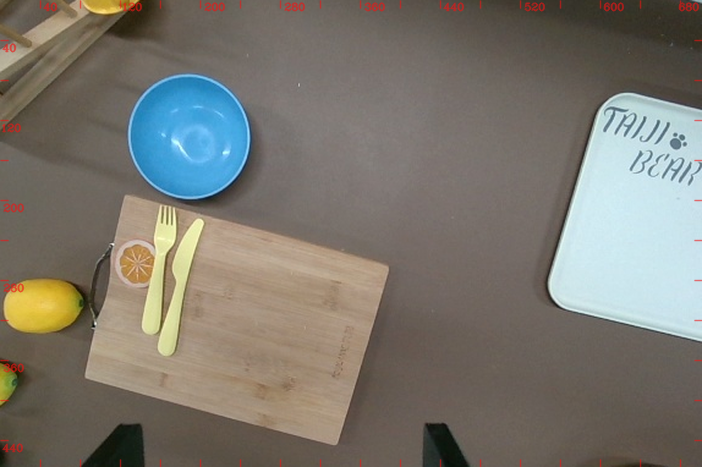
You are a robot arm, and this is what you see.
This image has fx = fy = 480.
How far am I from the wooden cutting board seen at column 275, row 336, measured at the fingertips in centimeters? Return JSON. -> {"estimate_cm": 42.1}
